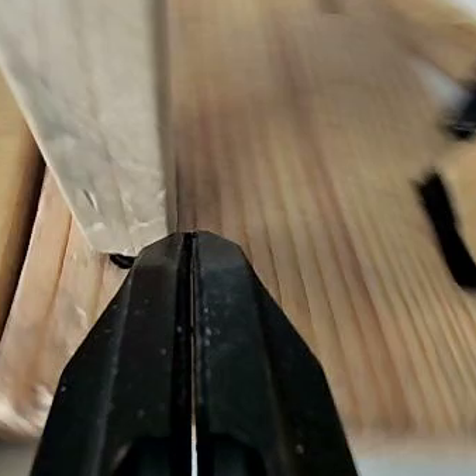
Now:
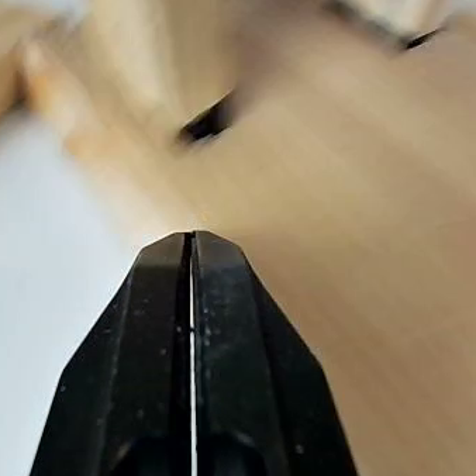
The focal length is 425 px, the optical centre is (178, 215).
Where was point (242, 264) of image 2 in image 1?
on the gripper
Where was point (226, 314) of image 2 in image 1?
on the gripper
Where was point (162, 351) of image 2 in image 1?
on the gripper
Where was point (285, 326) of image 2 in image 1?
on the gripper
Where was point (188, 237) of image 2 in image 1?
on the gripper
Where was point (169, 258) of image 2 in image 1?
on the gripper
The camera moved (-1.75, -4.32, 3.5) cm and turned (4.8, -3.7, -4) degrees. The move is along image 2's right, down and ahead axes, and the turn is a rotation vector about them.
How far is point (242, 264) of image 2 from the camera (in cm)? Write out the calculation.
Same point in image 1: it moves with the camera, so can't triangulate
Depth by eye ≈ 7.5 cm
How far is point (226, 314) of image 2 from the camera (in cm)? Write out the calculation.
Same point in image 1: it moves with the camera, so can't triangulate
Depth by eye ≈ 6.6 cm
